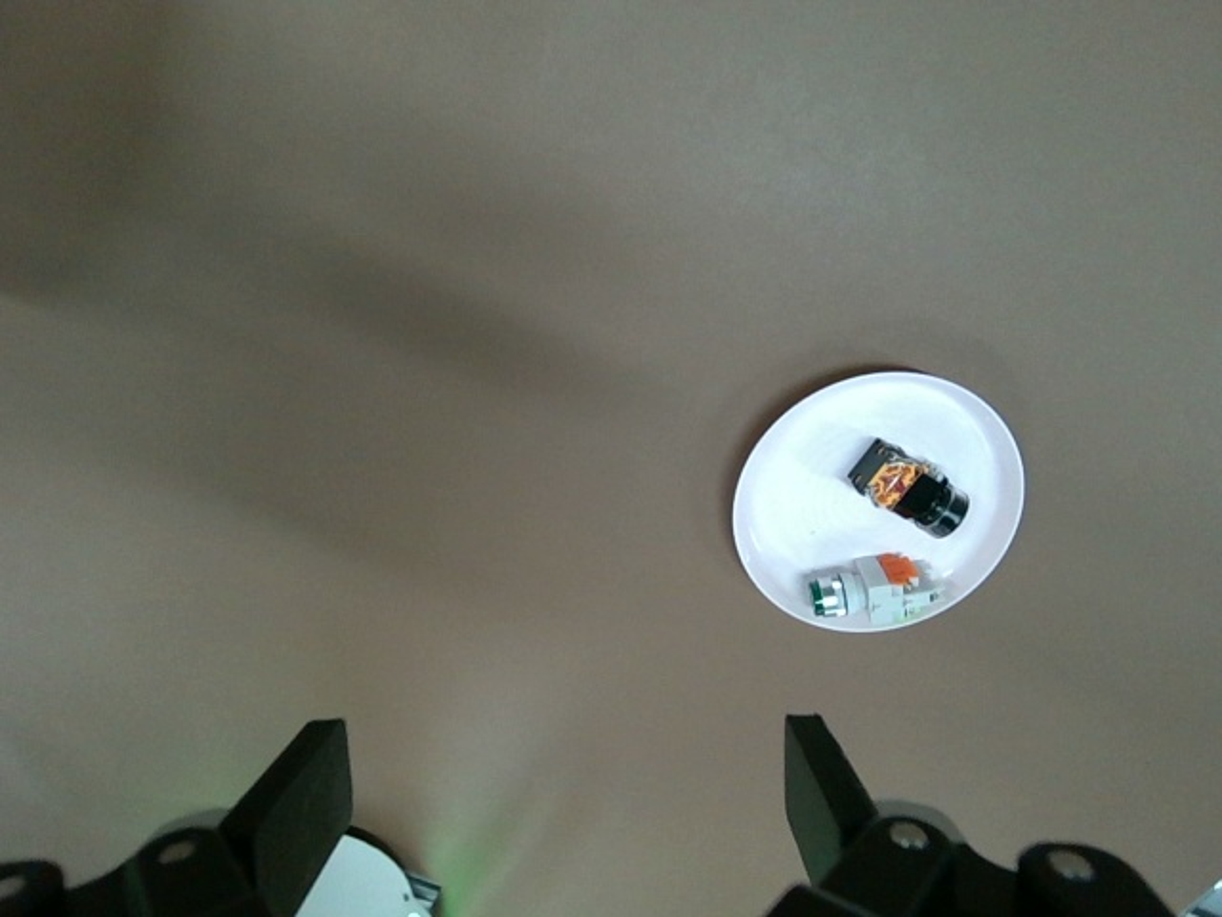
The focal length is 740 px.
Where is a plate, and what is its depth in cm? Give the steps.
Position in the image: (804, 520)
Edges: (734, 502), (1022, 502)
Span in the image = 1022 − 734 = 288 px
Real span ≈ 18.4 cm
Depth = focal length × real span ÷ span in the image = 740 × 18.4 ÷ 288 = 47.3 cm
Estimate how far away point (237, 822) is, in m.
0.115
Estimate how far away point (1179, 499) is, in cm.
48.4
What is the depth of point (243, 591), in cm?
53.0
